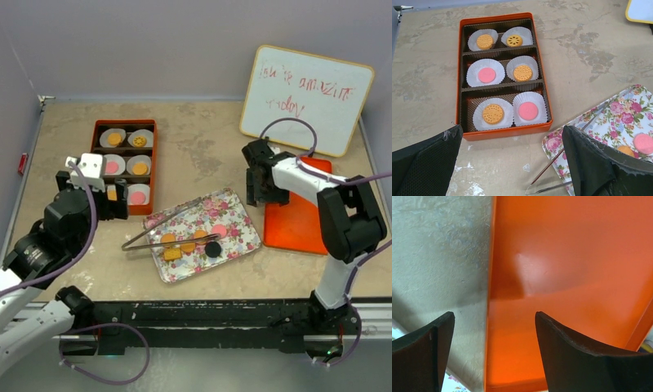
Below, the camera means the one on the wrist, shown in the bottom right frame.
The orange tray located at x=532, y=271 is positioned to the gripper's right.
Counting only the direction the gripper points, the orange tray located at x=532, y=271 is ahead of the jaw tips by 36 millimetres.
